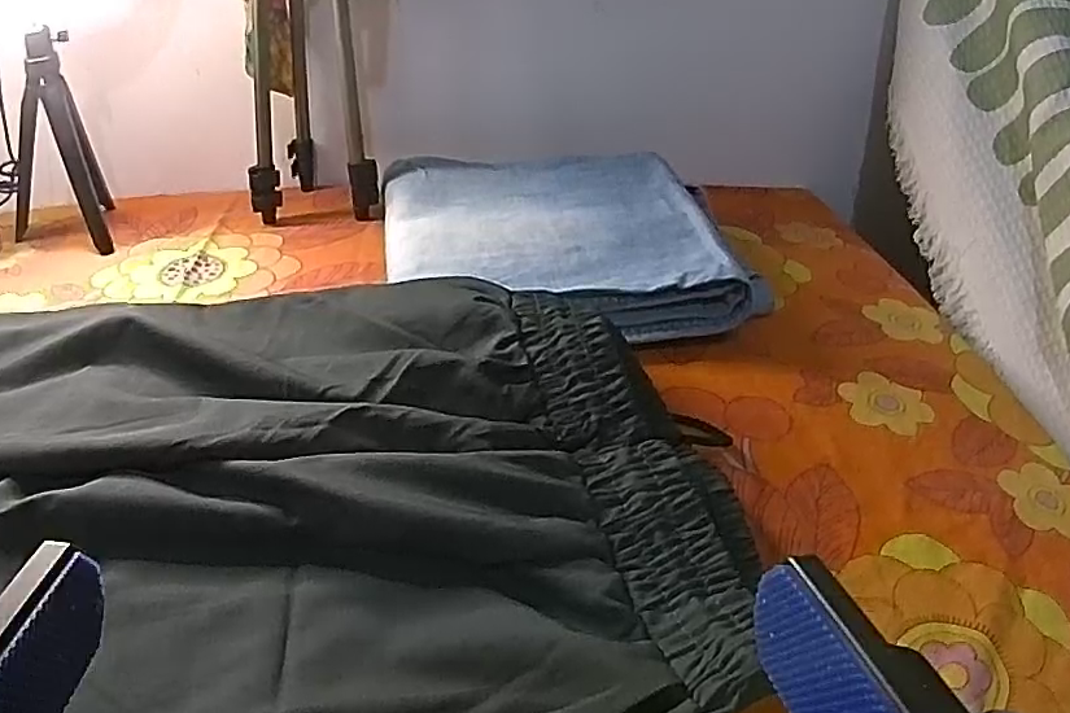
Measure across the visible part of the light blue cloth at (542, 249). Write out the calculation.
Actual size: about 23.3 cm
Opposite edges: (387, 252), (727, 246)
Size in the image = sqrt((727 - 387)^2 + (252 - 246)^2) = 340 px
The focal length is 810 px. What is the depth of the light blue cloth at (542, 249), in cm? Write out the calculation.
Distance = focal length * actual size / size in the image = 810 * 23.3 / 340 = 55.5 cm
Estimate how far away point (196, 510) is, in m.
0.34
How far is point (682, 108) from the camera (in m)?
0.71
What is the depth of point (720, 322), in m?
0.48
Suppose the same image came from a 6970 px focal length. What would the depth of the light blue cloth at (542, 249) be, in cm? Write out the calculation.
Distance = focal length * actual size / size in the image = 6970 * 23.3 / 340 = 477.6 cm
